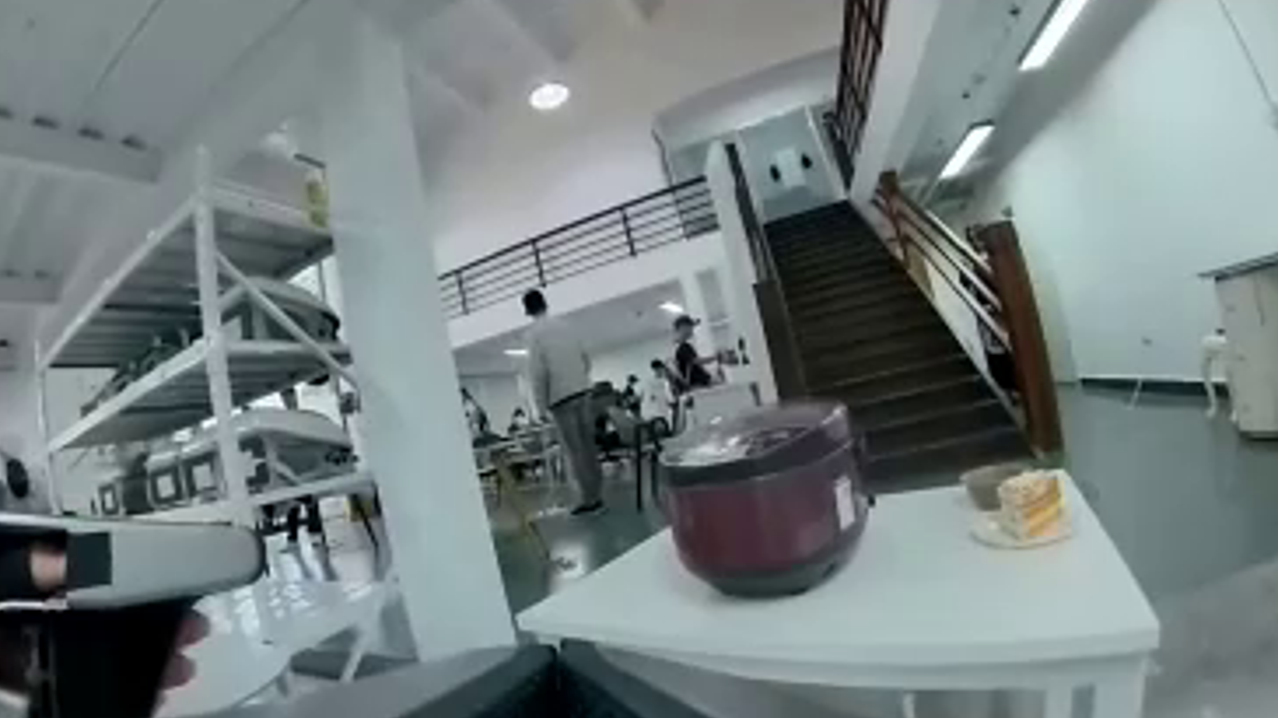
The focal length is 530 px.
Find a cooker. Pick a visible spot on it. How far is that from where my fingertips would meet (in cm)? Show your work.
Where the fingertips would meet: pixel (533, 636), depth ≈ 10.7 cm
Cooker: pixel (765, 492), depth ≈ 61.0 cm
Forward = object depth - fingertip depth = 61.0 - 10.7 = 50.3 cm
Right of the fingertips ≈ 24.7 cm
Down from the fingertips ≈ 7.3 cm
Distance = √(forward² + right² + down²) = √(50.3² + 24.7² + 7.3²) = 56.5 cm
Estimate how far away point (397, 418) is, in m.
1.56
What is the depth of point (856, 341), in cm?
396.6
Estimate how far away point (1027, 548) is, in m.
0.53
